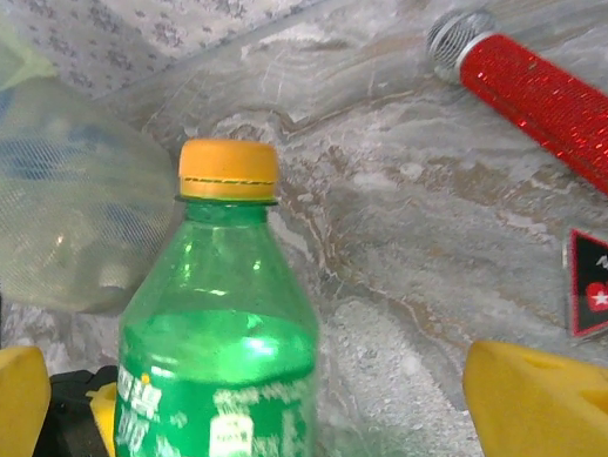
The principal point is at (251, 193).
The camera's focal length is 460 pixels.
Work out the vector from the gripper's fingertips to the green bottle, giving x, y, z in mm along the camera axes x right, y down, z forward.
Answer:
(-9, 0, 29)
